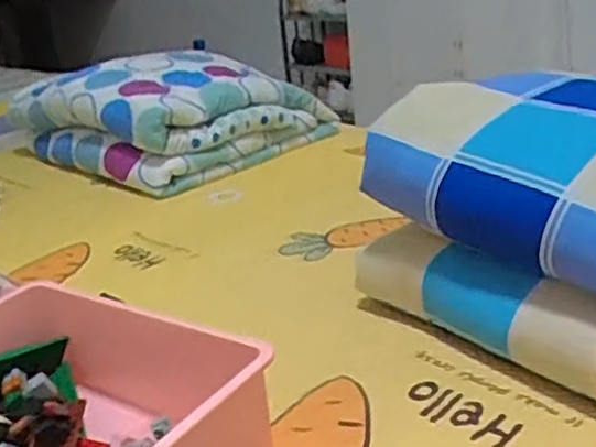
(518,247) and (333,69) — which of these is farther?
(333,69)

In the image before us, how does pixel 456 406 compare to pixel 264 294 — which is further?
pixel 264 294

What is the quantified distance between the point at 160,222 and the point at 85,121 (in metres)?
0.315

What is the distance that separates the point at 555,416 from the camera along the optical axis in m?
0.594

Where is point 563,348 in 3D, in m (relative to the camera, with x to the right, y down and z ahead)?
(0.213, 0.100, 0.593)

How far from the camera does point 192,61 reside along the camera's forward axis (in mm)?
1409

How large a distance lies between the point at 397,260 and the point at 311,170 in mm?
720

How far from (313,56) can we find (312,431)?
2170 mm

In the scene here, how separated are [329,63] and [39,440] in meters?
2.165

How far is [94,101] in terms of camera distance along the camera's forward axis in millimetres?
1333

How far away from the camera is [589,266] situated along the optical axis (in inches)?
21.49

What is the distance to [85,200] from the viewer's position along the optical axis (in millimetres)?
1276

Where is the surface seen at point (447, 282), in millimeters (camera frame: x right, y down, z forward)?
(143, 56, 704)

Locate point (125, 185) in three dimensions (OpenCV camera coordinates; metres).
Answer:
(-0.297, -0.065, 1.269)

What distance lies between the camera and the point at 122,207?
4.047ft

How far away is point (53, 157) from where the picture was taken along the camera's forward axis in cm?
146.7

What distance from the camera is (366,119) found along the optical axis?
2598 mm

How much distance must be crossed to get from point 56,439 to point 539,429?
36.6cm

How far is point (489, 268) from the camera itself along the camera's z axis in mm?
663

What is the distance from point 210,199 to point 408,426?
0.664 metres

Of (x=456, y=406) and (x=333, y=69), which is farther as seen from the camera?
(x=333, y=69)

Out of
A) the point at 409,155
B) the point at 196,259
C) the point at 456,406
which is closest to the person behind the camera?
the point at 456,406

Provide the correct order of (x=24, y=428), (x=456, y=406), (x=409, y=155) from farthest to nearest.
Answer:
(x=409, y=155), (x=456, y=406), (x=24, y=428)
